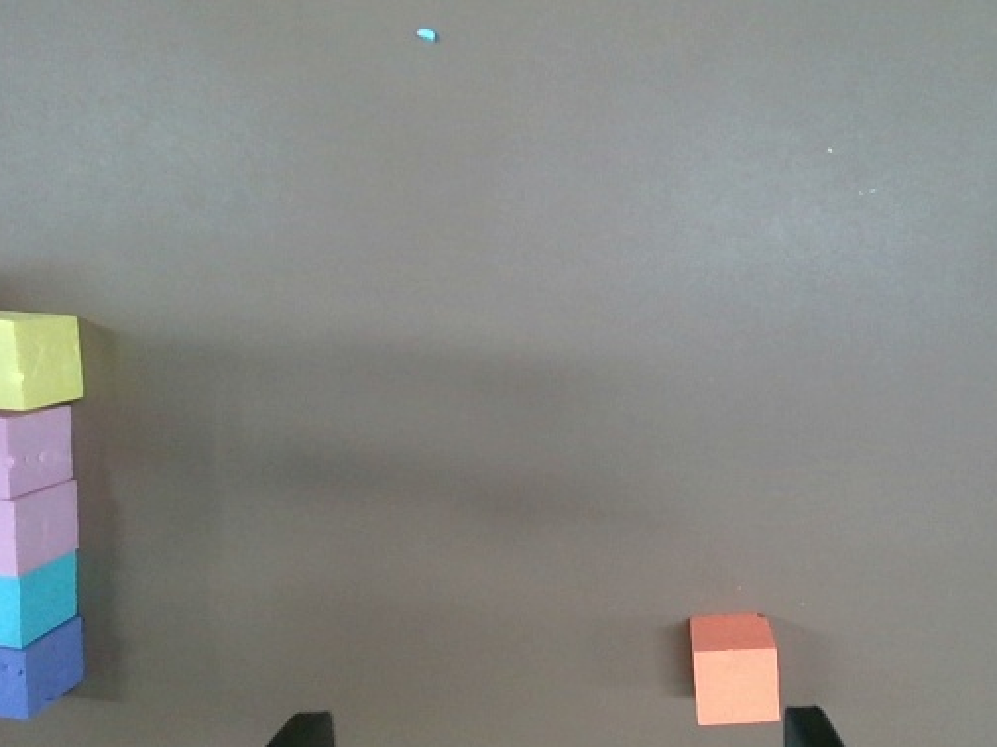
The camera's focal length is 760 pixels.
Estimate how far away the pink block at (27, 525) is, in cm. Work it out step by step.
Physical size ~ 5.8 cm
Edges: (26, 496), (29, 571)
Size in the image = sqrt((29 - 26)**2 + (571 - 496)**2) = 75 px
Distance from the camera = focal length * physical size / size in the image = 760 * 5.8 / 75 = 58.8 cm
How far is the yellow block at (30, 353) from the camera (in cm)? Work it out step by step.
Physical size ~ 6.9 cm
Edges: (30, 313), (30, 409)
Size in the image = 409 - 313 = 96 px
Distance from the camera = focal length * physical size / size in the image = 760 * 6.9 / 96 = 54.6 cm
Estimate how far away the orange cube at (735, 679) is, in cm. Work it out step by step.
Physical size ~ 7.7 cm
Edges: (732, 616), (738, 722)
Size in the image = sqrt((738 - 732)**2 + (722 - 616)**2) = 106 px
Distance from the camera = focal length * physical size / size in the image = 760 * 7.7 / 106 = 55.2 cm
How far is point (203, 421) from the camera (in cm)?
58.9
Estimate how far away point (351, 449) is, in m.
0.587
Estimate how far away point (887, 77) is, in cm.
51.0
